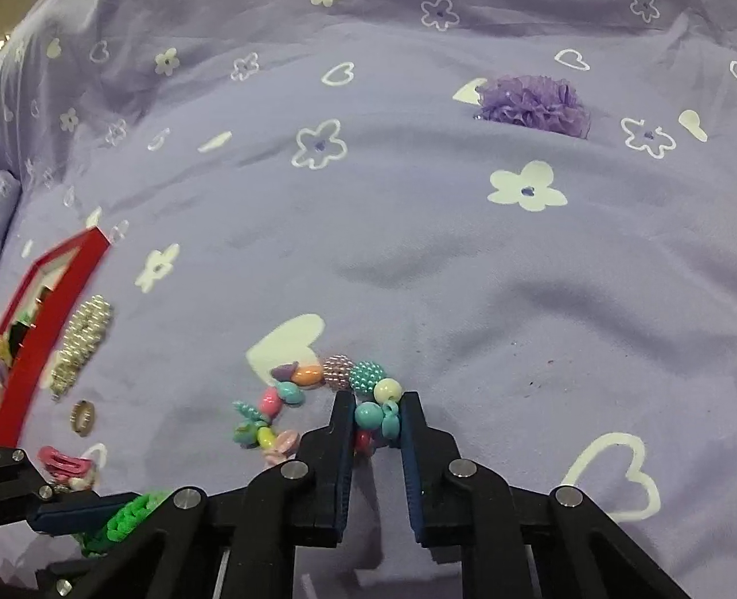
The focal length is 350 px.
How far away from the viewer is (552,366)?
0.113 m

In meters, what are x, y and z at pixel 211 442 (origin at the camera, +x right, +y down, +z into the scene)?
(-0.068, 0.061, 0.132)

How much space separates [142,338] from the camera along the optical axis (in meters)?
0.184

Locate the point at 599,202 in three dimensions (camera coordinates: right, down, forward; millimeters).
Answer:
(116, -50, 146)

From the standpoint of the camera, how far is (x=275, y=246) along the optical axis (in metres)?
0.192

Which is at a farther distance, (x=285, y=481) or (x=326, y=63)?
(x=326, y=63)

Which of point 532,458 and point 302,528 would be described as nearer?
point 302,528

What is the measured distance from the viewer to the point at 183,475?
125 millimetres

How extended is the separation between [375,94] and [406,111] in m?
0.042

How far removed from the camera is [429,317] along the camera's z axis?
14.0 centimetres

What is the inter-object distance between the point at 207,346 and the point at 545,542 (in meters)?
0.165

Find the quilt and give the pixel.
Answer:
(424, 273)

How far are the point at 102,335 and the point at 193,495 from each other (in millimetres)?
204

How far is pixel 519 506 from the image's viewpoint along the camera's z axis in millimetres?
67

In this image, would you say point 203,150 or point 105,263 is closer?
point 105,263

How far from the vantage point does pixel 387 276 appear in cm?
15.8

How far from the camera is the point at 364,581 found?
84 millimetres

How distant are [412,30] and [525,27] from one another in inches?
4.86
